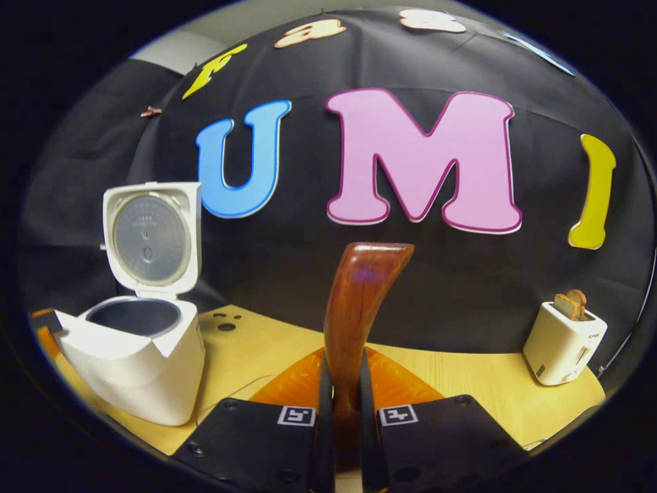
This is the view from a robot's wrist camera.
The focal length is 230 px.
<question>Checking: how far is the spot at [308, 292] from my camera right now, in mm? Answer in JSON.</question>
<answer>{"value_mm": 515}</answer>
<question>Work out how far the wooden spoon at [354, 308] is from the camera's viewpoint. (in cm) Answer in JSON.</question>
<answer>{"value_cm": 8.5}</answer>
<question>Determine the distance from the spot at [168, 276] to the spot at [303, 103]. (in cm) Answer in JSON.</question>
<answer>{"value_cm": 49.7}</answer>
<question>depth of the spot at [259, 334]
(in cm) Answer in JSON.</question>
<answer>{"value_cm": 53.8}</answer>
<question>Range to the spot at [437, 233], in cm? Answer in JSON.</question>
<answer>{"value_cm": 36.0}</answer>
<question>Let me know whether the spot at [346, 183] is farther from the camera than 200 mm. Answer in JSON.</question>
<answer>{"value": true}</answer>
